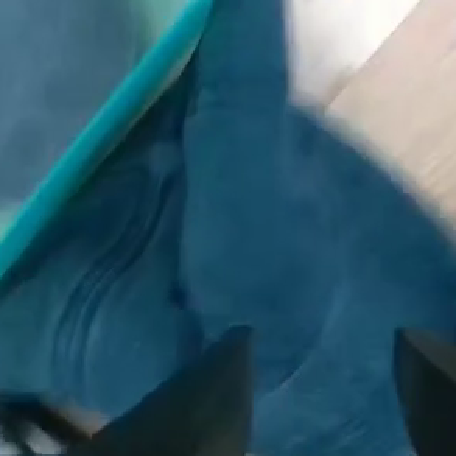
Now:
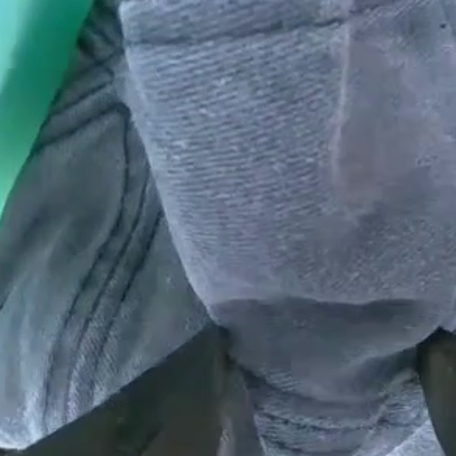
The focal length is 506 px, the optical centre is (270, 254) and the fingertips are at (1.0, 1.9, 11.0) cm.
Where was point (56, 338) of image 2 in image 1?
[74, 288]
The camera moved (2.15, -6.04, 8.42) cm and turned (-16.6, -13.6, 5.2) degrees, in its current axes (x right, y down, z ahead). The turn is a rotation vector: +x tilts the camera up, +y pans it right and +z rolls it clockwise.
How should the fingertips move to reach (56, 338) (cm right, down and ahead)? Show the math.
Same point in image 1: (74, 288)
Lens distortion: small
With the camera's turn undone = (74, 288) rotated by (16.6, 13.6, -5.2) degrees = (198, 153)
Disparity in y = 153 - 338 = -185 px
Pixels from centre = 153 - 254 = -101 px
Depth = (focal length * move down - pixels from centre * move ahead) / disparity = (506 * (-6.04) - (-101) * 8.42) / (-185) = (-3056.24 - (-850.42)) / (-185) = -2205.82 / (-185) = 11.9 cm
Right of the camera = (x - centre x) * depth / focal length = (56 - 270) * 11.9 / 506 = -5.0 cm
Down from the camera = (y - centre y) * depth / focal length = (338 - 254) * 11.9 / 506 = 2.0 cm
From the fingertips = (right, down, depth) - fingertips = (-5.0, 2.0, 11.9) - (1.0, 1.9, 11.0) = (-6.0, 0.1, 0.9) cm
Would the fingertips close on that exact spot? no
